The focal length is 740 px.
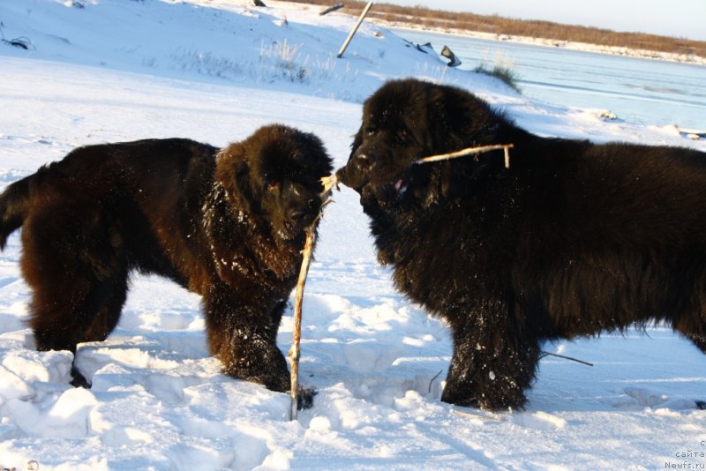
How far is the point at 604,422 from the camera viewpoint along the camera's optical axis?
3.66m

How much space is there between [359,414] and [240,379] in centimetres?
84

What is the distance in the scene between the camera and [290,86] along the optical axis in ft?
50.0

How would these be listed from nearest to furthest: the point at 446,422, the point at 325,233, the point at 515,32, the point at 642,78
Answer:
the point at 446,422 < the point at 325,233 < the point at 642,78 < the point at 515,32

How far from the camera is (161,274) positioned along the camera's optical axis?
14.4ft

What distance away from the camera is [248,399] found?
3457 mm

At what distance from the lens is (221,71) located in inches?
589

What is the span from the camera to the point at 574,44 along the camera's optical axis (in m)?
57.7

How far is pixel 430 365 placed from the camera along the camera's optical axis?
4578mm

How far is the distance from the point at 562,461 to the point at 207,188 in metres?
2.36

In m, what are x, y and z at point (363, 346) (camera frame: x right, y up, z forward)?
(0.06, -0.70, 4.68)

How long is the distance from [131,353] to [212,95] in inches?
322

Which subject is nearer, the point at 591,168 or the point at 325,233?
the point at 591,168

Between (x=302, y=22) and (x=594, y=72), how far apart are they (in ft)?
45.2

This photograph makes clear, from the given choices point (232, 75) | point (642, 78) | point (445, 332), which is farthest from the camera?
point (642, 78)

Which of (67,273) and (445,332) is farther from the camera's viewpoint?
(445,332)

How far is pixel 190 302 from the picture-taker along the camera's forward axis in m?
5.23

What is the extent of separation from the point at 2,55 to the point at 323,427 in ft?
35.1

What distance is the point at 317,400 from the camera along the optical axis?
3637mm

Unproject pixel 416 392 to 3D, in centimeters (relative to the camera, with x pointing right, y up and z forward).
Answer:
(34, -83, 395)

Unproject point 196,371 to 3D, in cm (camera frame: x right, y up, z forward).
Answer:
(-84, -73, 398)

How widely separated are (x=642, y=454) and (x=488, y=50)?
27.9 metres

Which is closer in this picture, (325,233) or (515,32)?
(325,233)
